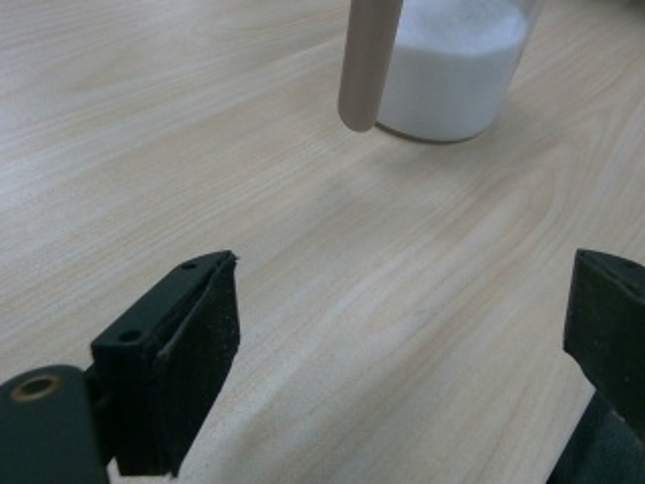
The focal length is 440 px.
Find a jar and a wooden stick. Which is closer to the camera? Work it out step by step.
Jar: pixel (450, 69), depth ≈ 18.3 cm
Wooden stick: pixel (365, 61), depth ≈ 15.3 cm
Comparison: 15.3 < 18.3
Closer to the camera: wooden stick
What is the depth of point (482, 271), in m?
0.168
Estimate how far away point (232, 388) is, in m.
0.128
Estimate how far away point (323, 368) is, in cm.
13.5
